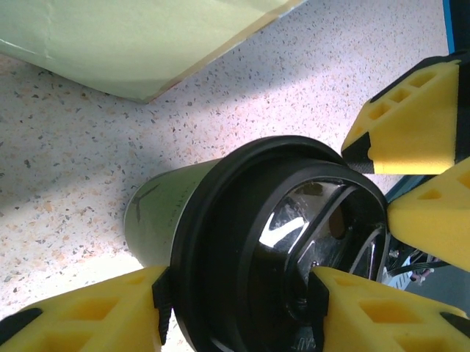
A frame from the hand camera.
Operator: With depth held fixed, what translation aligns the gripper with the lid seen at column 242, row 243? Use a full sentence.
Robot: The lateral and vertical move bringing the gripper in line with the lid seen at column 242, row 243 is 0.0 in to the right and 0.8 in up.
